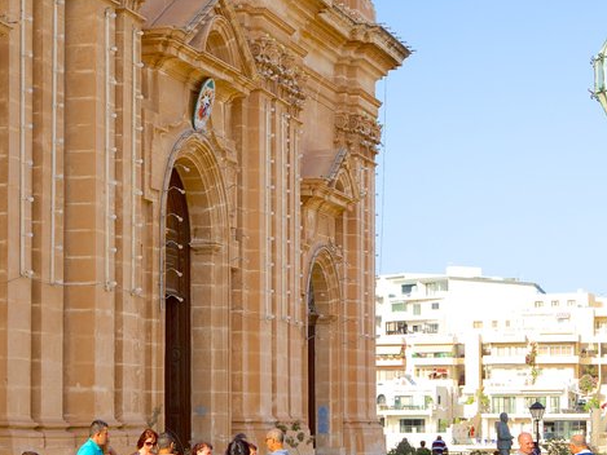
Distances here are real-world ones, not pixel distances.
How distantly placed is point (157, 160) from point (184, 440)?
5.31m

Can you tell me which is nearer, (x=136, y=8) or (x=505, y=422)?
(x=136, y=8)

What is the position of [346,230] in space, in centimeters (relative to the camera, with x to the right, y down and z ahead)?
(100, 8, 3865)

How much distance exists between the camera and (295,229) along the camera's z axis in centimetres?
3351

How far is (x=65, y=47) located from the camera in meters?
23.5

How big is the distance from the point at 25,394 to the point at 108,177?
379 cm

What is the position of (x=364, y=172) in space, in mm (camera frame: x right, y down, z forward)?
(1462, -1323, 39716)

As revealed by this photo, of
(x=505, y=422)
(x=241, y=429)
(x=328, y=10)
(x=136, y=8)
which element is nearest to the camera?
(x=136, y=8)

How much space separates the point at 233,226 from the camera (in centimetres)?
3008

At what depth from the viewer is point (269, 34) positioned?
32.4 m

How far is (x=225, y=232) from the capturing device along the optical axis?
97.1ft

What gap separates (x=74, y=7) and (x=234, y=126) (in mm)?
7869

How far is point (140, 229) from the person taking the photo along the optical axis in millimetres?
25490

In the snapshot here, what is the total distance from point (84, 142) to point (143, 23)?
312 cm

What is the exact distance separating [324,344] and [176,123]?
11778mm

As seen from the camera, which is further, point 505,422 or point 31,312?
point 505,422

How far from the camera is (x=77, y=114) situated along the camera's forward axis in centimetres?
2354

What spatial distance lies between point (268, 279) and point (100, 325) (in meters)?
8.38

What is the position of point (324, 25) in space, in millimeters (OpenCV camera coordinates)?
(454, -4485, 36580)

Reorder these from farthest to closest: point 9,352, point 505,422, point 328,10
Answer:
point 505,422
point 328,10
point 9,352

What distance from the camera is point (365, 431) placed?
1513 inches

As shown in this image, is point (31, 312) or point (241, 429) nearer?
point (31, 312)

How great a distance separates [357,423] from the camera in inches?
1511
